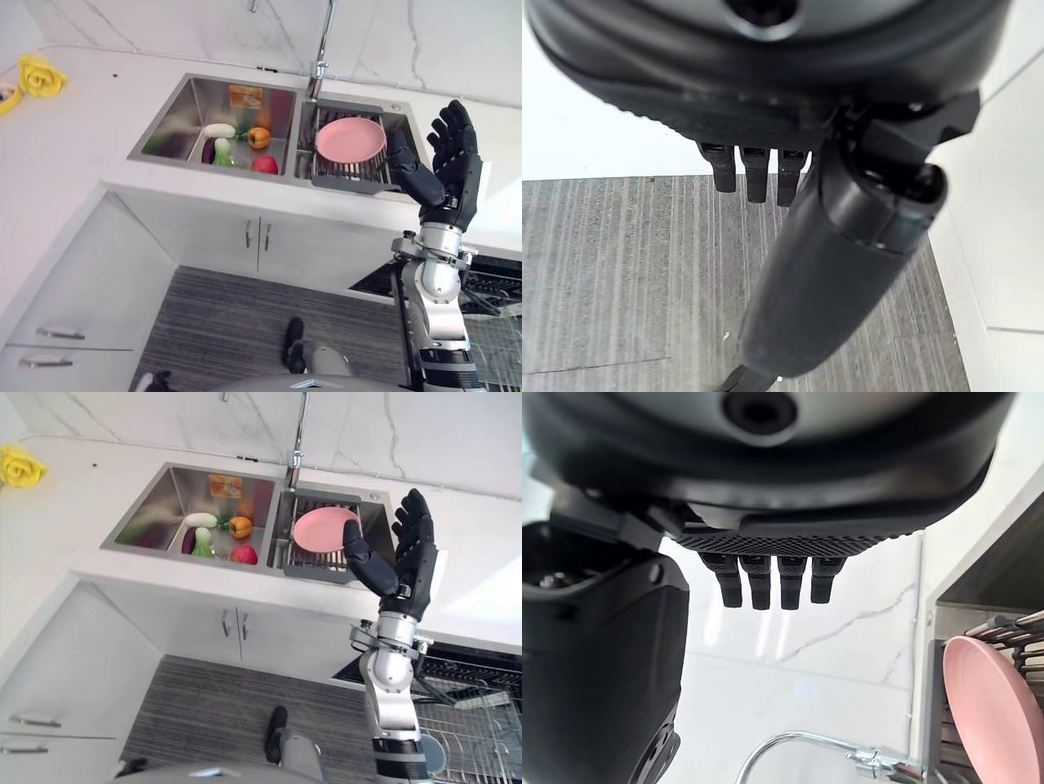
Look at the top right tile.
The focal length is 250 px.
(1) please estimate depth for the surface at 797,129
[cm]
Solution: Its depth is about 6.2 centimetres.
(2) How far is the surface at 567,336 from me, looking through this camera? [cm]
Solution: The depth is 52.0 centimetres.
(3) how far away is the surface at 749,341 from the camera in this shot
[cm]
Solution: It's 9.4 centimetres away.
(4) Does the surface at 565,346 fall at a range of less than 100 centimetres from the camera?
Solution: yes
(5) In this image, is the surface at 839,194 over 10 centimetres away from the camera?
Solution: no
